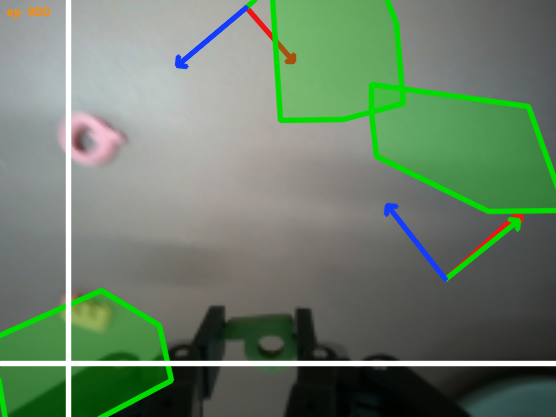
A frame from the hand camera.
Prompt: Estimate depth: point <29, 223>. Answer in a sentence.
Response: Point <29, 223> sits about 242 millimetres away.

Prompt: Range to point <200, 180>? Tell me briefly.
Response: Depth: 239 millimetres.

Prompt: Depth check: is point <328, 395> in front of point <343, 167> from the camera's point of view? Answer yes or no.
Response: Yes

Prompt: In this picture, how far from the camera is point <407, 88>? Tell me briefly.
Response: 230 millimetres or so.

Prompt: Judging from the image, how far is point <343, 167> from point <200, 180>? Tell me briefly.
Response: About 102 millimetres, straight-line.

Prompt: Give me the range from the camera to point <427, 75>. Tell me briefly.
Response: Approximately 228 millimetres.

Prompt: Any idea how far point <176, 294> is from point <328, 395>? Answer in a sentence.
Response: The distance is about 192 millimetres.

